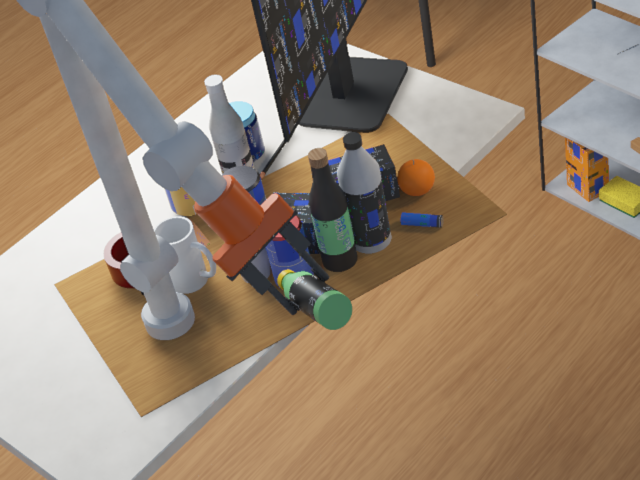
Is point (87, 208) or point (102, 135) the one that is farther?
point (87, 208)

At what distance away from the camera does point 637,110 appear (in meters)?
3.215

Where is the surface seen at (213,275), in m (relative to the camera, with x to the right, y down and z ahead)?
(-0.176, 0.059, 2.096)

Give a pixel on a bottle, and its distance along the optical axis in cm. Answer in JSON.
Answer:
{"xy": [364, 196], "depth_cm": 203.5}

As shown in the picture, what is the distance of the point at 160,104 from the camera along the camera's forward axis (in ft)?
5.313

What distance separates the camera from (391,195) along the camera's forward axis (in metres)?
2.202

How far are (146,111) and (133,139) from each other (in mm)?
2295

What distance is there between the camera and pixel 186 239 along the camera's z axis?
2.053 metres

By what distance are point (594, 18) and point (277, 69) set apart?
1334mm

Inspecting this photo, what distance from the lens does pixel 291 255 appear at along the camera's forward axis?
2.029 meters

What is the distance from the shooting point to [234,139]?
2210 mm

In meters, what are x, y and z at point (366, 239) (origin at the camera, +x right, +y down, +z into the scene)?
(0.077, -0.001, 2.099)

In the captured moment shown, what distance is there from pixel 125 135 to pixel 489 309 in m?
1.364

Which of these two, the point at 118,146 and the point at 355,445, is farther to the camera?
the point at 355,445

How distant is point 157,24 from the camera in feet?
14.173

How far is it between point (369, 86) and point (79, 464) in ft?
3.118

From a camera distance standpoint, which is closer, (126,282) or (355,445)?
(126,282)

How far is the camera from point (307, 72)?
86.89 inches
